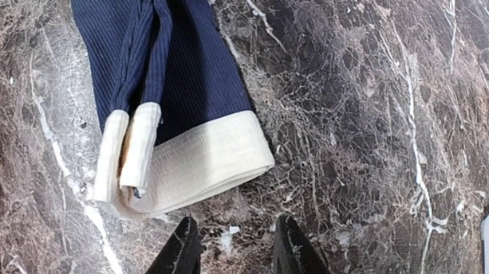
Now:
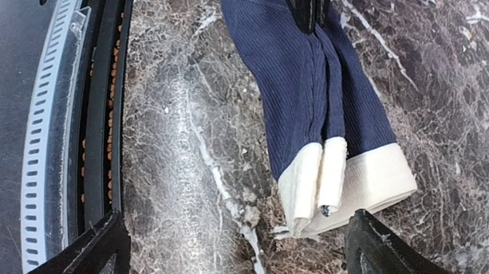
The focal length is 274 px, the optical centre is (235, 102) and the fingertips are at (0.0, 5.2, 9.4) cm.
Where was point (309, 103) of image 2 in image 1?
[123, 65]
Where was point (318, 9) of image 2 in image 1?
out of view
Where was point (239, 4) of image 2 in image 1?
out of view
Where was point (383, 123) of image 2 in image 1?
[234, 87]
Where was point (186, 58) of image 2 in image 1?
[33, 22]
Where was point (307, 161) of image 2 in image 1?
[107, 132]
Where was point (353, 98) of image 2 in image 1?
[202, 59]
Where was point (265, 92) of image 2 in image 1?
[92, 56]
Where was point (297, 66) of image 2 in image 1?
[127, 25]
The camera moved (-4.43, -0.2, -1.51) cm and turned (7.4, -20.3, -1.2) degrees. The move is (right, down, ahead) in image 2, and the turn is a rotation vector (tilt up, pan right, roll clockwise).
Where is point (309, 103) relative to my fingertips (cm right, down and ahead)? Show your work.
Match in image 1: (123, 65)
Lens distortion: small
Without the rotation = (123, 65) rotated by (-7.4, 20.3, 1.2) degrees = (227, 101)
Disparity in x = 227 − 309 = -82 px
Pixels from centre = 227 − 235 = -8 px
Depth = (focal length × move right − pixels from centre × move ahead) / disparity = (274 × (-4.43) − (-8) × (-1.51)) / (-82) = (-1213.82 − 12.08) / (-82) = -1225.9 / (-82) = 15.0 cm
Right of the camera = (x − centre x) × depth / focal length = (309 − 235) × 15.0 / 274 = 4.1 cm
Down from the camera = (y − centre y) × depth / focal length = (103 − 102) × 15.0 / 274 = 0.1 cm
Offset = (right, down, depth) − fingertips = (4.1, 0.1, 15.0) − (0.0, 5.2, 9.4) = (4.1, -5.1, 5.6) cm
Would closing now pinch that exact spot? no
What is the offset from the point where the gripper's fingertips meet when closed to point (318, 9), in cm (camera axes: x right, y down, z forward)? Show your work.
Match in image 1: out of view, so can't triangulate
Depth by eye ≈ 15.2 cm
Right of the camera ≈ 4.9 cm
Down from the camera ≈ -5.5 cm
Offset = (right, down, depth) − fingertips = (4.9, -5.5, 15.2) − (0.0, 5.2, 9.4) = (4.9, -10.7, 5.8) cm
Would closing now pinch that exact spot? no
